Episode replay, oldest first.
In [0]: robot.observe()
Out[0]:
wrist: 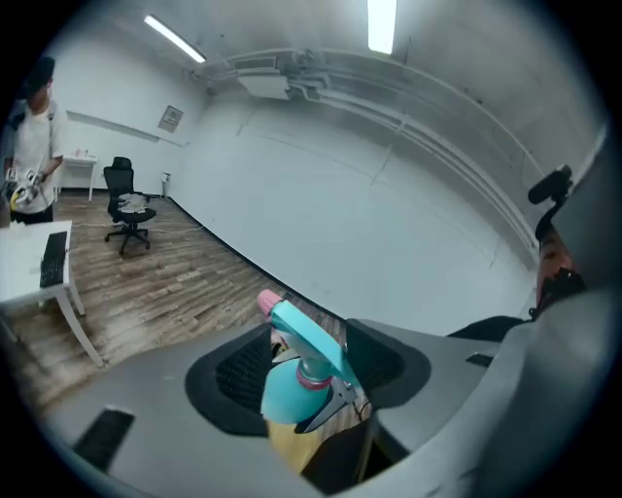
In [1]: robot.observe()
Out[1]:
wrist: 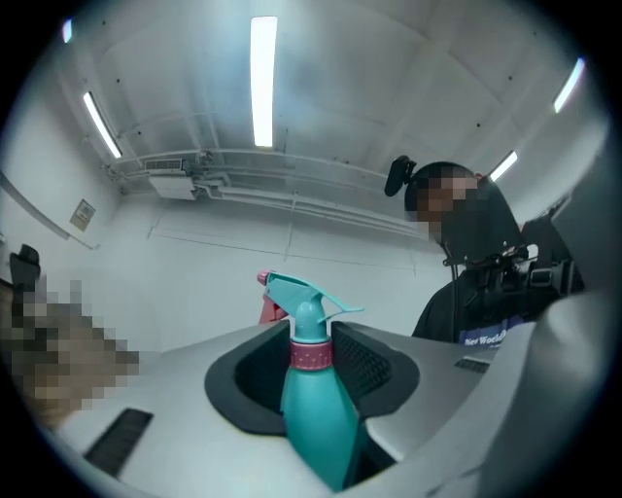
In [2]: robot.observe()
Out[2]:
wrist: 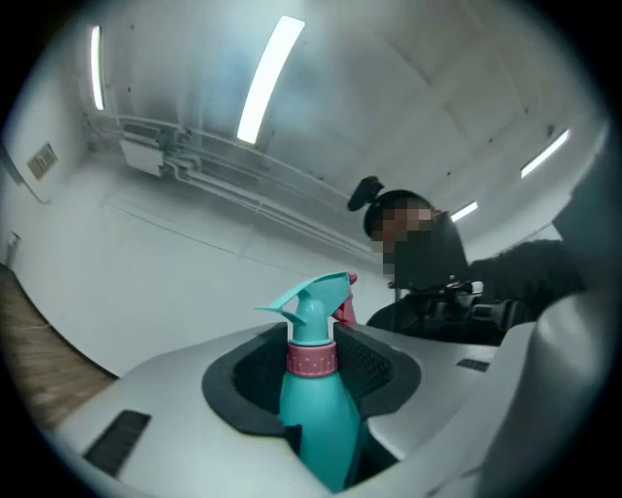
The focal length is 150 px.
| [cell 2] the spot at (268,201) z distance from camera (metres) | 2.52 |
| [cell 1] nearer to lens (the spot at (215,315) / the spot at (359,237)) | spot at (215,315) |
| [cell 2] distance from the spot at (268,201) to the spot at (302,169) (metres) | 1.35 |
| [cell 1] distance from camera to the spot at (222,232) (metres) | 2.80 |
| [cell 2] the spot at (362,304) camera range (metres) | 3.60 |
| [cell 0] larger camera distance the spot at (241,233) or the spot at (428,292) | spot at (241,233) |
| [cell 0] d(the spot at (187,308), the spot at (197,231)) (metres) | 2.56 |
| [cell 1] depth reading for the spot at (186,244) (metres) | 2.53 |
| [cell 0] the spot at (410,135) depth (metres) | 1.70 |
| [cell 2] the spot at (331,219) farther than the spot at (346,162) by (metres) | 1.04 |
